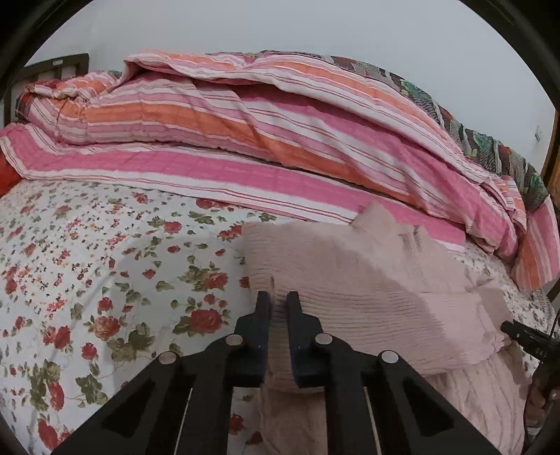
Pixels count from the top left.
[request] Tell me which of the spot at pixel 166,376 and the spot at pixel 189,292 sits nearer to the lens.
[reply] the spot at pixel 166,376
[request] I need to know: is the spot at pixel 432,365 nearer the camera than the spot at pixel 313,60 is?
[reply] yes
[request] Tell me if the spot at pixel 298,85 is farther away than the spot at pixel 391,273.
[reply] yes
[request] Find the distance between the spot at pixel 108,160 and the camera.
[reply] roughly 259 millimetres
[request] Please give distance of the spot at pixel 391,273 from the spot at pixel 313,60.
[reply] roughly 361 millimetres
